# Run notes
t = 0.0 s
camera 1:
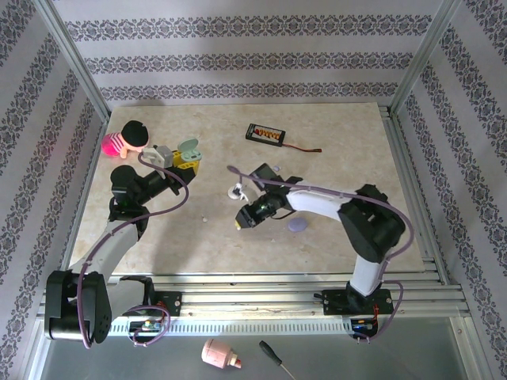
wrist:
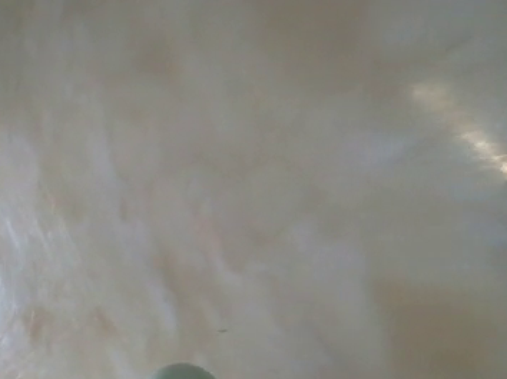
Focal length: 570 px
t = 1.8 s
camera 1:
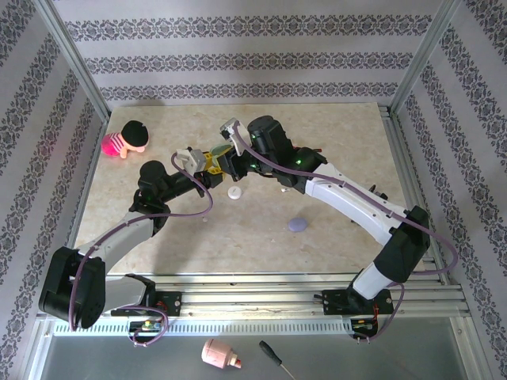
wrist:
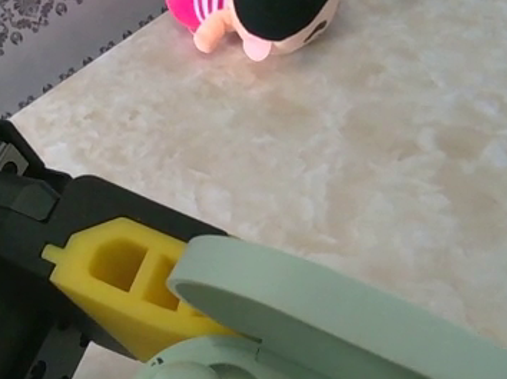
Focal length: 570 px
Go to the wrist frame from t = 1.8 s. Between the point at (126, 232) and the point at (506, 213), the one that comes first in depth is the point at (126, 232).
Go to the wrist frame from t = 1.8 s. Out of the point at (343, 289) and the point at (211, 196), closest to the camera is the point at (343, 289).
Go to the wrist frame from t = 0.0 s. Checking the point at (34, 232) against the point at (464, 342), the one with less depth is the point at (464, 342).
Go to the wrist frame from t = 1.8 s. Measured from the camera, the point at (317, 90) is 53.5 cm away.
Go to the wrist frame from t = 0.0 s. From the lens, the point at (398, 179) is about 12.7 cm away.
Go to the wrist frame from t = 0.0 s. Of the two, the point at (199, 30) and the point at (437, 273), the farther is the point at (199, 30).
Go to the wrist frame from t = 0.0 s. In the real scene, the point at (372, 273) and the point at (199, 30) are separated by 7.6 cm, point to point.
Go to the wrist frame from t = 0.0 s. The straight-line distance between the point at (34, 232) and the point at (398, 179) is 11.6 cm.
